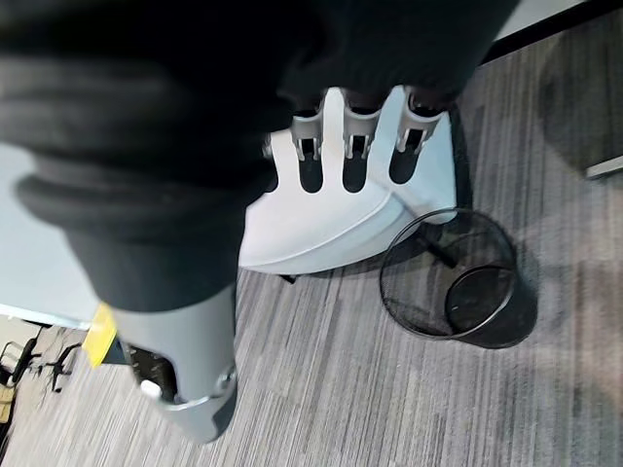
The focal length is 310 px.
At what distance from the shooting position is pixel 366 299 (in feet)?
2.573

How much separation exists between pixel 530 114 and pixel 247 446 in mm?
1114

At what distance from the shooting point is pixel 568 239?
54.6 cm

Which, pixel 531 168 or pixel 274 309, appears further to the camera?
pixel 274 309

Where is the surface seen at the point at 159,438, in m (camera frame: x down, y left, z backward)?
(0.789, 0.577, -1.262)

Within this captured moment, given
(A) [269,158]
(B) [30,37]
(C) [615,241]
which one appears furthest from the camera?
(C) [615,241]

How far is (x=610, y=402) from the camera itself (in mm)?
437

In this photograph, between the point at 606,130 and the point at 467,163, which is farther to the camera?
the point at 467,163

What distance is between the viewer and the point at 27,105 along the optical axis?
4.5cm

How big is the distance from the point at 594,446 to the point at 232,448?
0.872 m

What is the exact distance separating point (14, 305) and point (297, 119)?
1.513 metres

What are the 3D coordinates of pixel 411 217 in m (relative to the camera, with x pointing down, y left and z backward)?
(-0.055, -0.201, -0.541)

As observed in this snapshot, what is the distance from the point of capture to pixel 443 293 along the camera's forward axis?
655mm

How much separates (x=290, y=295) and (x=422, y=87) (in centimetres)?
94.8

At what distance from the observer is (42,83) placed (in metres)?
0.044

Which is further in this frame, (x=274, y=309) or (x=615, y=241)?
(x=274, y=309)

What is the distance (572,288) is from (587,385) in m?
0.155

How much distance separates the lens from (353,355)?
0.752 meters

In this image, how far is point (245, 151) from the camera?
0.058 meters

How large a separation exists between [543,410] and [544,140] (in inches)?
20.31

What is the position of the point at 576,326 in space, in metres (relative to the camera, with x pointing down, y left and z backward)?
(0.128, -0.456, -0.497)

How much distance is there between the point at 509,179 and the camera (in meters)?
0.650

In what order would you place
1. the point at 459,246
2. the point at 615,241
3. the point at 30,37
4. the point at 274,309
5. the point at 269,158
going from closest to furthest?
the point at 30,37 → the point at 269,158 → the point at 615,241 → the point at 459,246 → the point at 274,309
